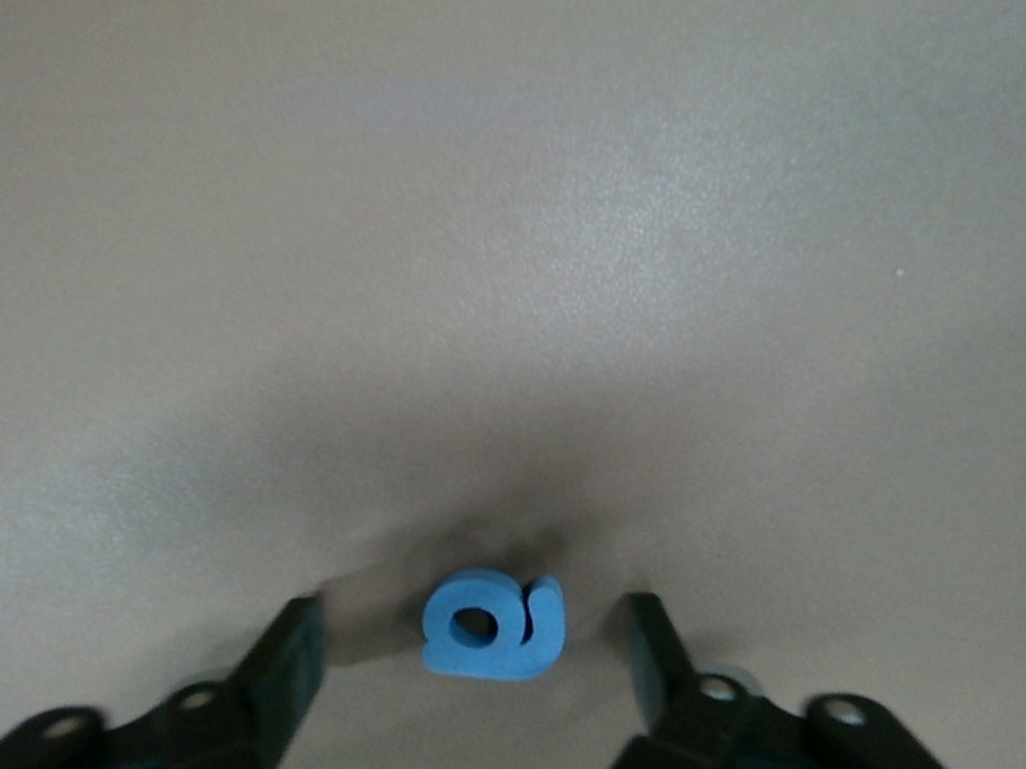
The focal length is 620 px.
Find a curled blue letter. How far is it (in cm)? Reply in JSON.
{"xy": [525, 648], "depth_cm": 14.2}
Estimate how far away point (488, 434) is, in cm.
14.5
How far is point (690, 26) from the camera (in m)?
0.137
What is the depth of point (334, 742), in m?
0.152
